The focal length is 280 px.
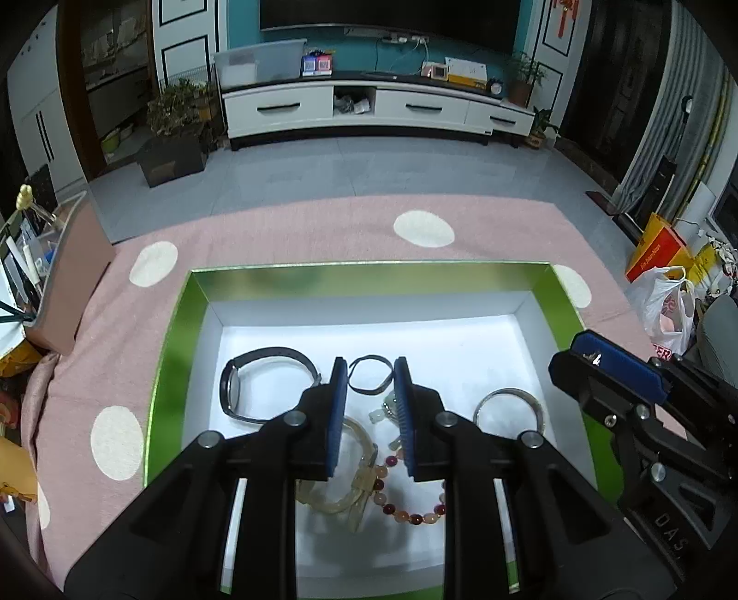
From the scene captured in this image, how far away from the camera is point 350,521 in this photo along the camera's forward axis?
135 millimetres

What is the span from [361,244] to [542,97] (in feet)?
8.185

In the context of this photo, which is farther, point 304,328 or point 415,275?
point 304,328

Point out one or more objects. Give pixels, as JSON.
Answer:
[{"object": "bead bracelet", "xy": [406, 503]}]

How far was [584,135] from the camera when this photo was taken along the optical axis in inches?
69.82

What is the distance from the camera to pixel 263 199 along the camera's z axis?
3.609ft

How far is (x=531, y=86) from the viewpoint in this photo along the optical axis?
1441 mm

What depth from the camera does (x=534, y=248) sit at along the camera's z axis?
0.322m

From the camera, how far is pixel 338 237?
301mm

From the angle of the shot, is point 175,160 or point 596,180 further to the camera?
point 596,180

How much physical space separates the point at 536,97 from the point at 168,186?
2685mm

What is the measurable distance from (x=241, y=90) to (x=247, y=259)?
4.620 ft

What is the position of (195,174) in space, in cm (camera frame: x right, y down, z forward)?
(-94.6, -64.4, 123.6)

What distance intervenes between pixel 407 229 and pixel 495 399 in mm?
206

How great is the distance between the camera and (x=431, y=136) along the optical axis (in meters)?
1.608

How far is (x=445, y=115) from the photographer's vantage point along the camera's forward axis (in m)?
1.457

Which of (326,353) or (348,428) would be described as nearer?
(348,428)

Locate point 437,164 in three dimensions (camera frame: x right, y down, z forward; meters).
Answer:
(0.376, -0.704, 1.414)
